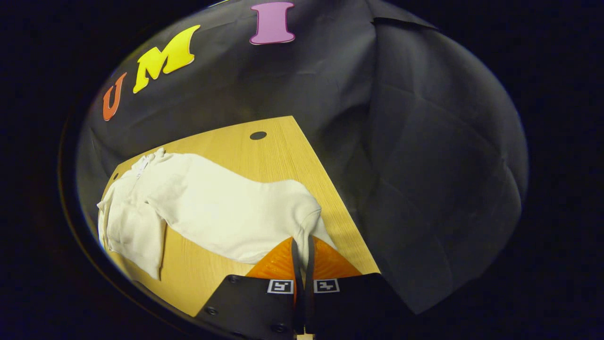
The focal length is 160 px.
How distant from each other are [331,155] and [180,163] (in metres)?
0.651

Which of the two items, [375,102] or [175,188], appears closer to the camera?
[175,188]

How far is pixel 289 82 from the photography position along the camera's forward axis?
47.3 cm

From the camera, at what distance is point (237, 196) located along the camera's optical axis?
0.862ft

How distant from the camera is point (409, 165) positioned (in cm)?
42.9

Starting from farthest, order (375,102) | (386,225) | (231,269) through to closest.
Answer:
(386,225) > (375,102) > (231,269)

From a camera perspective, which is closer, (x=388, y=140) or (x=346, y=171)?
(x=388, y=140)

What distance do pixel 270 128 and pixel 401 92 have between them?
488 mm

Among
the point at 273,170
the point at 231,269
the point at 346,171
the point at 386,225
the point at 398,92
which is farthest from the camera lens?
the point at 346,171

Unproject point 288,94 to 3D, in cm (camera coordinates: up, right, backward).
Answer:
(35.1, -5.4, -51.0)

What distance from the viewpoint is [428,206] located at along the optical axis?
0.369 meters

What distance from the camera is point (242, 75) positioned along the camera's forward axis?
40.2cm

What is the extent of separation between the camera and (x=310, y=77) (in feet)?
1.529

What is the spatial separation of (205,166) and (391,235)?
0.763 m

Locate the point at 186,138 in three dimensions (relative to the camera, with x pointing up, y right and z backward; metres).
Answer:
(0.172, -0.497, -0.490)

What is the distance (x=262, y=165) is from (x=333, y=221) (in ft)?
0.697

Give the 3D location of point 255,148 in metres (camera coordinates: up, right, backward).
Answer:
(0.082, -0.130, -0.403)

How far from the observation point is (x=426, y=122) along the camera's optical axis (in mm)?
320

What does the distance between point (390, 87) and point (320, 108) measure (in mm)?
305

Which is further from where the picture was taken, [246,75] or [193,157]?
[246,75]

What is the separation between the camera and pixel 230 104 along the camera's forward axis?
0.479m

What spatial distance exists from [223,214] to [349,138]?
0.639 metres

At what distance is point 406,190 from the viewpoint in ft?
1.494
